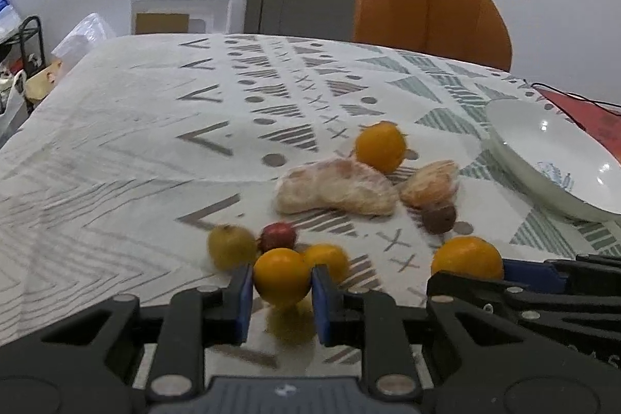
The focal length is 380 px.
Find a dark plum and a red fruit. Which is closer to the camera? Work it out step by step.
Dark plum: pixel (439, 218), depth ≈ 25.2 cm
Red fruit: pixel (277, 235), depth ≈ 21.4 cm
Compare the depths: 21.4 < 25.2
Closer to the camera: red fruit
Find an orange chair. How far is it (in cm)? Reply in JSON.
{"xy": [431, 11], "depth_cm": 84.6}
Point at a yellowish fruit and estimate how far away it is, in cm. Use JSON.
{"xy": [283, 278], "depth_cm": 14.7}
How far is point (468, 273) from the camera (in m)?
0.169
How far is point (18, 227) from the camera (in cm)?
20.7
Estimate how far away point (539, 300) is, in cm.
11.8
